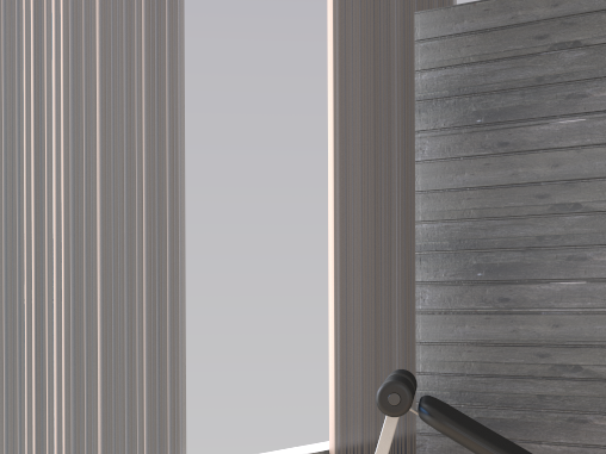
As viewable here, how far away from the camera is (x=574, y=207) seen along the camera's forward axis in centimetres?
397

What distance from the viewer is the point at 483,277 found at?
420cm

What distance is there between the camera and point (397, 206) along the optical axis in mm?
5158

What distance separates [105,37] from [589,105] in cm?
177

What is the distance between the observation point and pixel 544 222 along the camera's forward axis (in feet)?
13.3

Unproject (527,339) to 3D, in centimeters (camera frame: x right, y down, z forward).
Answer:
(88, 44, 406)

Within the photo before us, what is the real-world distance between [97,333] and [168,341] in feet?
1.19

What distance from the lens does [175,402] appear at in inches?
155

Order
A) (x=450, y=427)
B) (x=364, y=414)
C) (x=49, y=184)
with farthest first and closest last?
(x=364, y=414) → (x=49, y=184) → (x=450, y=427)

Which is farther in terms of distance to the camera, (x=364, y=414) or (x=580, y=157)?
(x=364, y=414)

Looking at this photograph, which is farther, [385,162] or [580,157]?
[385,162]

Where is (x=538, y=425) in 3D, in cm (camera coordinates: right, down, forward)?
(91, 77, 401)

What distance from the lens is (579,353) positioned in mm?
3921

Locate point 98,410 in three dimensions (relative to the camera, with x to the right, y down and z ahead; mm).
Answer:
(-701, 634, 3686)

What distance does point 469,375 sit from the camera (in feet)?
13.8

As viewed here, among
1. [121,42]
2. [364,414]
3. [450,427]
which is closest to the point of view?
[450,427]

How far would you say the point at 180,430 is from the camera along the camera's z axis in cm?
395

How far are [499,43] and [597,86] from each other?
0.47 m

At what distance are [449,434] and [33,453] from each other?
65.7 inches

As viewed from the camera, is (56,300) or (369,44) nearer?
(56,300)

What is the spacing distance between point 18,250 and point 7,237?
0.07m

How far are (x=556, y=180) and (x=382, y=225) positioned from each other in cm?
119

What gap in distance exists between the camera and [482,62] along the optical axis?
4268mm
